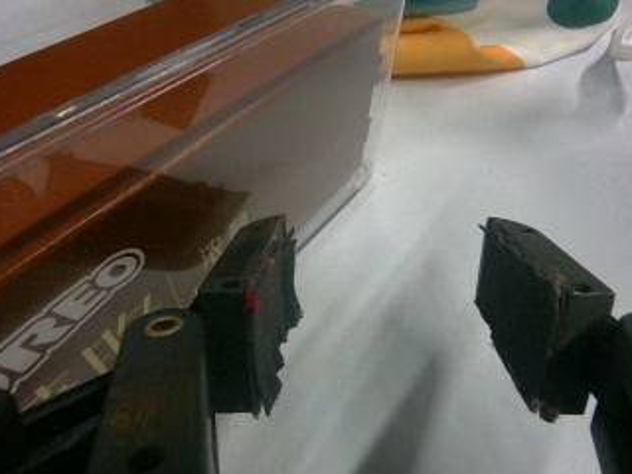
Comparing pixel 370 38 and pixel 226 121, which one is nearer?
pixel 226 121

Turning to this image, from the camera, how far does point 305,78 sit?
0.099 metres

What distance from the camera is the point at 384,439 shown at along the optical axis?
0.108 meters

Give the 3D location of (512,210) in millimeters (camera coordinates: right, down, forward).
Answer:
(75, -10, 158)

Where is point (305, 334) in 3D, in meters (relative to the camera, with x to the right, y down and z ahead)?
(-0.003, 0.028, 0.126)

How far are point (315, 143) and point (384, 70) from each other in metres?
0.037

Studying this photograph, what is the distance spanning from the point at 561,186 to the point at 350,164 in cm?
9.1

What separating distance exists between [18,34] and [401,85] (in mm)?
188

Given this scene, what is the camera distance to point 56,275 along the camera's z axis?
68 mm

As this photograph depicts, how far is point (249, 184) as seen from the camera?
0.101m

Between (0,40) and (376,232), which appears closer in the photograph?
(376,232)

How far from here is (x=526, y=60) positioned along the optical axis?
0.694 feet

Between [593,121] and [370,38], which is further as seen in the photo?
[593,121]

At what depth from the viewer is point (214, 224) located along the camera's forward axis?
0.316 feet

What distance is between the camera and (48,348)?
73 mm

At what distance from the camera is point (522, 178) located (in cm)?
16.9

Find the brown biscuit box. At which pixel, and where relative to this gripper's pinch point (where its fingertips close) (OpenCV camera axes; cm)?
[123,178], offset (-4.9, -1.2, -3.8)

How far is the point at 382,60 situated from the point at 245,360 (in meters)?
0.100
